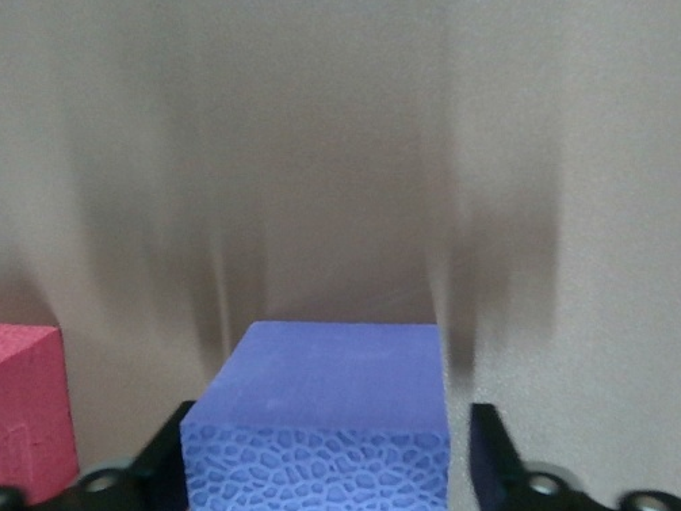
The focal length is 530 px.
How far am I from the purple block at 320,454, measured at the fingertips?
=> Around 5.3 centimetres, I'd say.
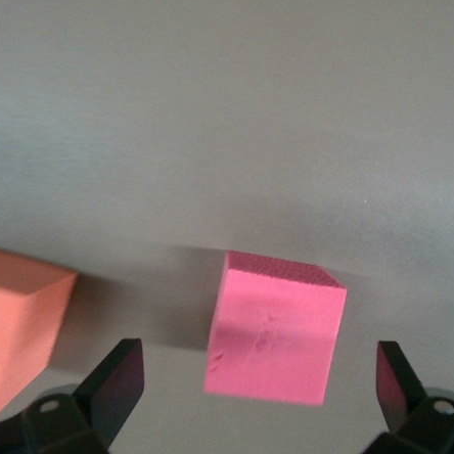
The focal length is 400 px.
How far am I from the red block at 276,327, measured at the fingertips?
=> Around 2.8 centimetres, I'd say.
